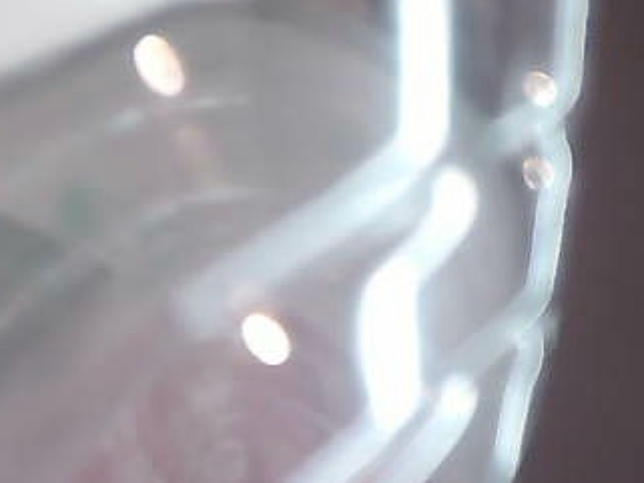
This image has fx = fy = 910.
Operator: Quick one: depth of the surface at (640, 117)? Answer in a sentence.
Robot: The camera is separated from the surface at (640, 117) by 20.4 in.
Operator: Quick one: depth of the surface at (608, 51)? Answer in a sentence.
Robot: The camera is separated from the surface at (608, 51) by 20.2 in.
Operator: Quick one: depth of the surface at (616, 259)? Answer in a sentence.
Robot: The camera is separated from the surface at (616, 259) by 21.3 in.
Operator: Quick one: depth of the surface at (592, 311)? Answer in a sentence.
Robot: The camera is separated from the surface at (592, 311) by 21.7 in.
